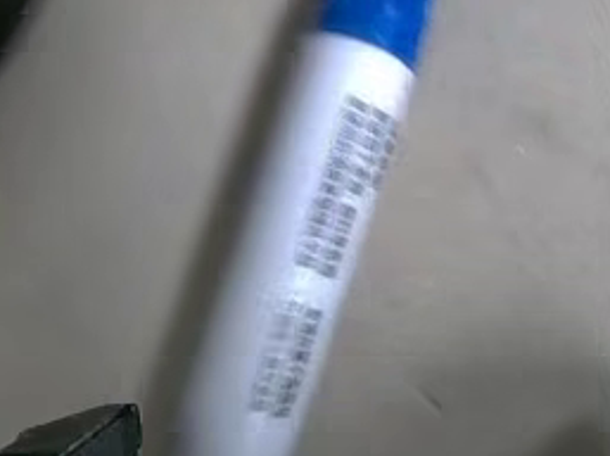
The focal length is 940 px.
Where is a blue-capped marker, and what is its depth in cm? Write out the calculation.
Position in the image: (290, 283)
Edge pixels: (220, 281), (335, 318)
Apparent size = √((335 − 220)² + (318 − 281)²) = 121 px
Actual size ≈ 1.4 cm
Depth = focal length × actual size ÷ apparent size = 940 × 1.4 ÷ 121 = 10.9 cm
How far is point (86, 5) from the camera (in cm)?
12.7
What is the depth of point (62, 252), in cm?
12.3
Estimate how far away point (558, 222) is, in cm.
11.5
